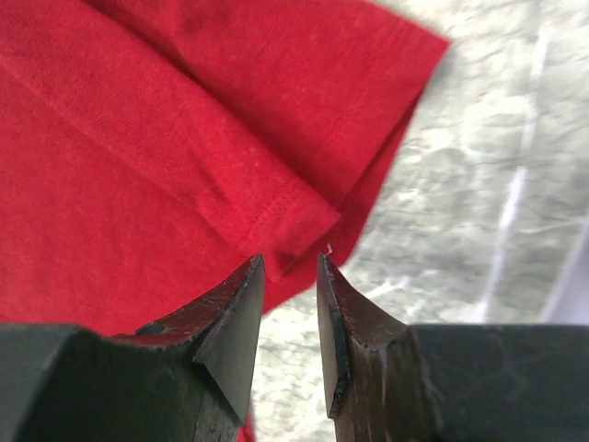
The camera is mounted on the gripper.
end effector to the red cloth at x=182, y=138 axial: 0.054m
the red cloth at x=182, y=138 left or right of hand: left
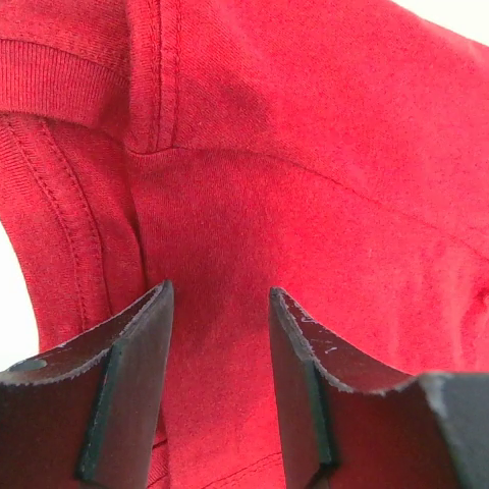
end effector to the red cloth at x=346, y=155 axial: 0.051m
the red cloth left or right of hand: right
